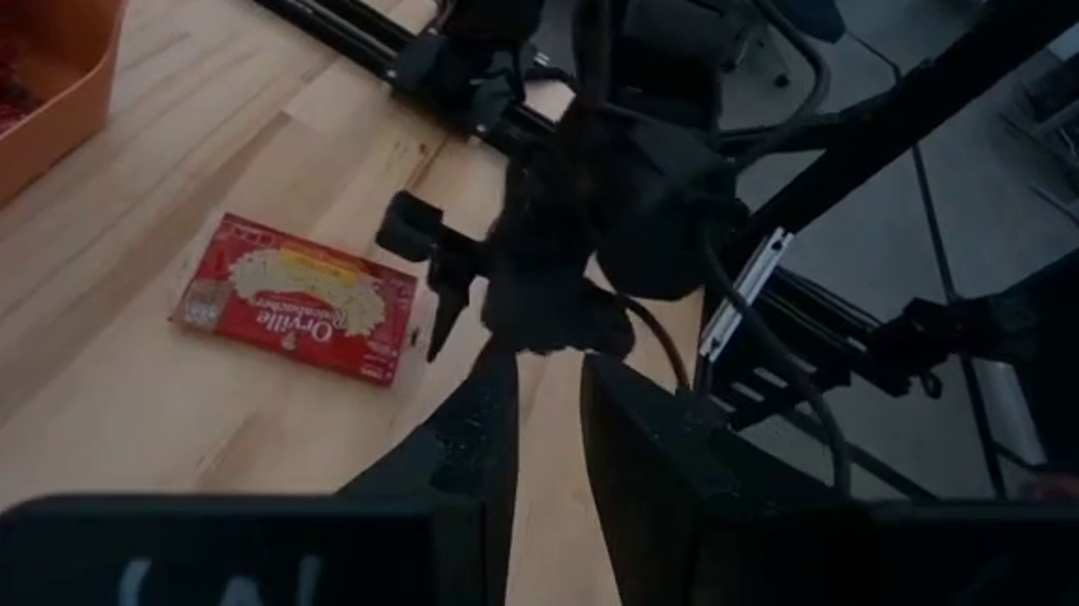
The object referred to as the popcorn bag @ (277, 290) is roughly 18.2 cm long.
